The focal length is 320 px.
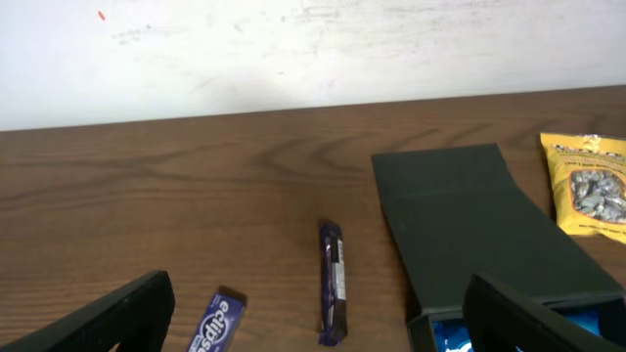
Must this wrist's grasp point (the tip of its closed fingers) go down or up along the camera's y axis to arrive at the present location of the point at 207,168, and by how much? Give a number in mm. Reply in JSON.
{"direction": "up", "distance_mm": 46}

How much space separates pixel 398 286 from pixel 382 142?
0.732ft

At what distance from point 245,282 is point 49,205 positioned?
1.070 feet

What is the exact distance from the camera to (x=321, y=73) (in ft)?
1.723

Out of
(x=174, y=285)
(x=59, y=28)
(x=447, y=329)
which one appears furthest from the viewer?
(x=59, y=28)

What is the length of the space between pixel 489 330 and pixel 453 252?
306 mm

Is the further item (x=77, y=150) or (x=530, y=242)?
(x=77, y=150)

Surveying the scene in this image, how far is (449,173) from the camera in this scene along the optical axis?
1.547 feet

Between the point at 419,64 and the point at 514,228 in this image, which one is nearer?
the point at 514,228

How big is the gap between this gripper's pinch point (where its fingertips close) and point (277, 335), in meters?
0.316

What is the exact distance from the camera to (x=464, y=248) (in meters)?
0.366

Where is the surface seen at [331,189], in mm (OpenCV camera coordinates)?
(22, 18, 466)

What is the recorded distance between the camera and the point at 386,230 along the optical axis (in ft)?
1.416

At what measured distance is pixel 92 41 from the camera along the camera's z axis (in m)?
0.448

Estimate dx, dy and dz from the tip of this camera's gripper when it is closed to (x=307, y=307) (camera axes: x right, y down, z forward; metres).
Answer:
(-0.009, 0.125, 0.289)

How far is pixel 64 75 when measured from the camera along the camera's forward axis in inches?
19.23

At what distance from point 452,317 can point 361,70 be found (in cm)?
38.6

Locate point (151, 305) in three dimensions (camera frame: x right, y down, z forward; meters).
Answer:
(-0.044, 0.035, 0.085)

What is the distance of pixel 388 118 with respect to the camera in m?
0.531

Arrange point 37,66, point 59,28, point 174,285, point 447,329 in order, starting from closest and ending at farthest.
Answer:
point 447,329 < point 174,285 < point 59,28 < point 37,66

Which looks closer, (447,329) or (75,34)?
(447,329)

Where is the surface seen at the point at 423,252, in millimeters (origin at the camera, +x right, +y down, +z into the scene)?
(123, 88, 365)

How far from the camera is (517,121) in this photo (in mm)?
520

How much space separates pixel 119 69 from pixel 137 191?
0.191 meters

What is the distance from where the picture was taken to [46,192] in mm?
479

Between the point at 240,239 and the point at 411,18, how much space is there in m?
0.399

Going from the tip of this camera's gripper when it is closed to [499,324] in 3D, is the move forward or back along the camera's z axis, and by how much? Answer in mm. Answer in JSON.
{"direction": "back", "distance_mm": 18}
